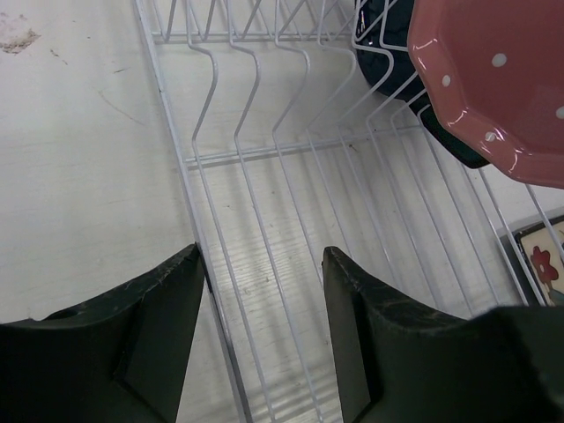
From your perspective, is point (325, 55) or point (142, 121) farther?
point (325, 55)

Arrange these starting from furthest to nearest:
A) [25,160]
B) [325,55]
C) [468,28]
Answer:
[325,55]
[25,160]
[468,28]

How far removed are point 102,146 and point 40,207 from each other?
55mm

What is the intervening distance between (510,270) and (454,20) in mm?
236

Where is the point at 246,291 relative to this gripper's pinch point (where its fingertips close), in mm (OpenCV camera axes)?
(-15, 36, 92)

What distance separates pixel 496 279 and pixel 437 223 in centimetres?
7.7

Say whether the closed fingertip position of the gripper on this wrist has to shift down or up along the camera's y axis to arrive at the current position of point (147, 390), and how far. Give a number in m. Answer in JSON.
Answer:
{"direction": "down", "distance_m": 0.028}

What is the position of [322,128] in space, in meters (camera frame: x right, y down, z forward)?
(0.041, -0.075, 0.300)

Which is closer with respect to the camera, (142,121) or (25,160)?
(25,160)

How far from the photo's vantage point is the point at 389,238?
291 millimetres

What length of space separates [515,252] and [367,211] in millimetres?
154

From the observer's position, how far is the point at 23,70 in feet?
0.767

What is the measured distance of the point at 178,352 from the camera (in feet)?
0.371

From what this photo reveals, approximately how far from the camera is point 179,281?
11.3cm

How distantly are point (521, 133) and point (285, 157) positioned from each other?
0.517 feet

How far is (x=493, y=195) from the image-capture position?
13.47 inches

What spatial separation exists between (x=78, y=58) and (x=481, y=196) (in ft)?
1.219

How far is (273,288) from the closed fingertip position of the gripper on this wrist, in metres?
0.105

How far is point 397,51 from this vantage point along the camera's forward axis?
0.955 feet

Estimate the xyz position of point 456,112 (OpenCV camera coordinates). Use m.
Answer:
(0.105, -0.059, 0.198)

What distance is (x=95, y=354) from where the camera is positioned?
63 mm

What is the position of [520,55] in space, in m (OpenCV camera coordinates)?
(0.121, -0.079, 0.169)

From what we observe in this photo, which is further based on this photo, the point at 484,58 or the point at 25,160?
the point at 25,160

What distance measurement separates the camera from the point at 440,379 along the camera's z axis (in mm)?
50

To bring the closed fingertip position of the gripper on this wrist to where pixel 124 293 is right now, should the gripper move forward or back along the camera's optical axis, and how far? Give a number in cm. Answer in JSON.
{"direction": "back", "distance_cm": 5.7}

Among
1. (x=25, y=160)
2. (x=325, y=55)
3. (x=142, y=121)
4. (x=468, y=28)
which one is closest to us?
(x=468, y=28)

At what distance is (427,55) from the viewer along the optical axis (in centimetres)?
19.1
